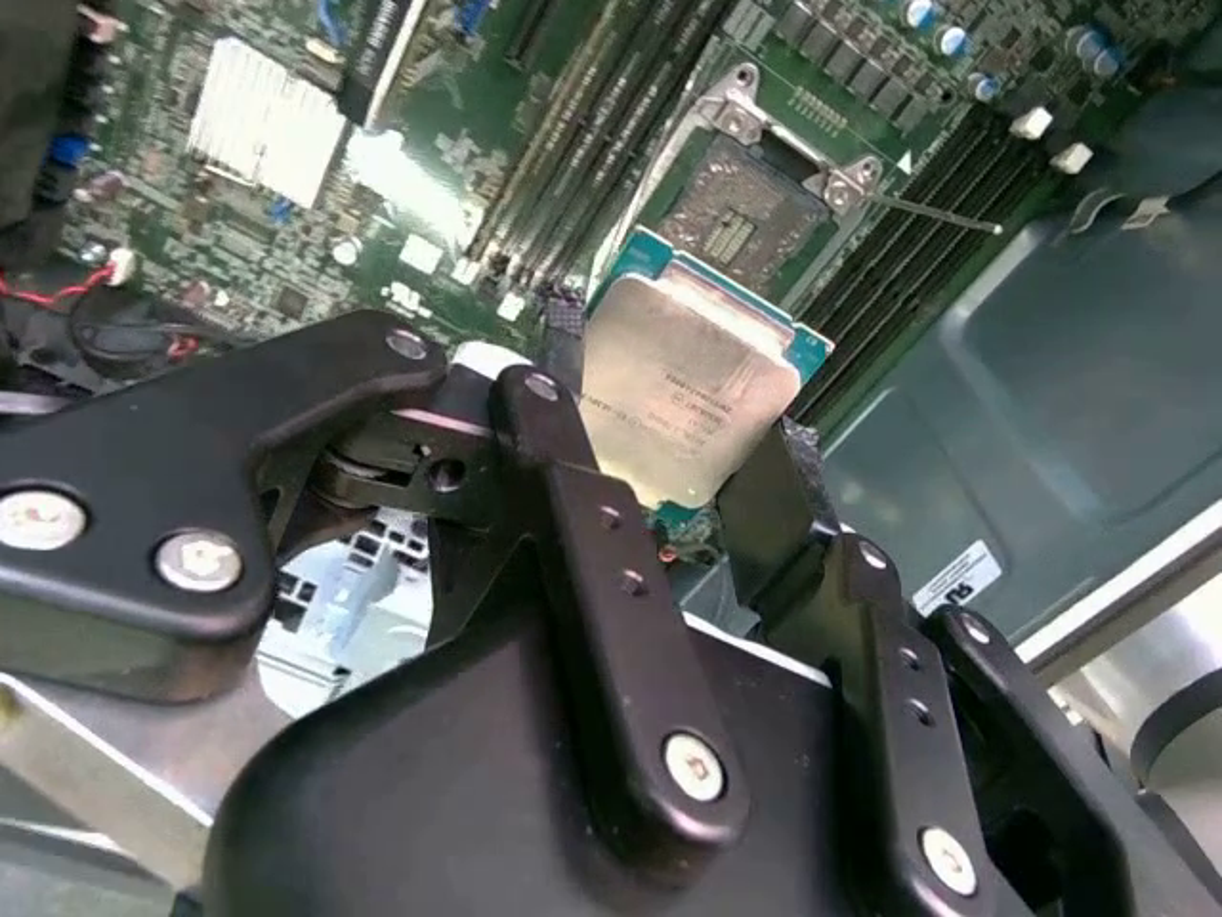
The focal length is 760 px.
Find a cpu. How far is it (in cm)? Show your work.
Pixel: (686, 383)
Endpoints: (584, 327), (762, 436)
Span in the image = √((762 - 584)² + (436 - 327)²) = 209 px
Physical span ≈ 4.1 cm
Depth = focal length × physical span / span in the image = 760 × 4.1 / 209 = 14.9 cm
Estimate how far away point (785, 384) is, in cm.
14.5
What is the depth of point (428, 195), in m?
0.276
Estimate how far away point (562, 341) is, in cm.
13.3
